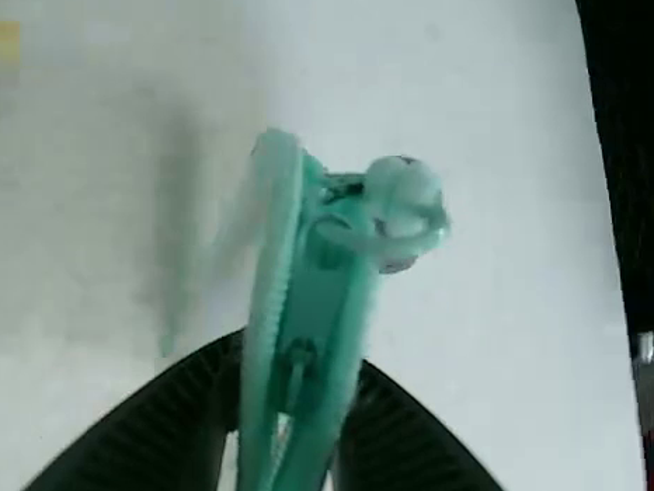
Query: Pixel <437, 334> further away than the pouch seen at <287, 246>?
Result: yes
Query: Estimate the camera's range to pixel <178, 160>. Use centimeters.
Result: 32.5 centimeters
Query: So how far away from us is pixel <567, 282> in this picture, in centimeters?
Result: 48.4 centimeters
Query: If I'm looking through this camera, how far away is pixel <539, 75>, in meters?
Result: 0.449 meters
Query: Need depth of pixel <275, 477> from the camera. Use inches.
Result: 4.6 inches
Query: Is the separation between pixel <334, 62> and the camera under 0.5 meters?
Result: yes
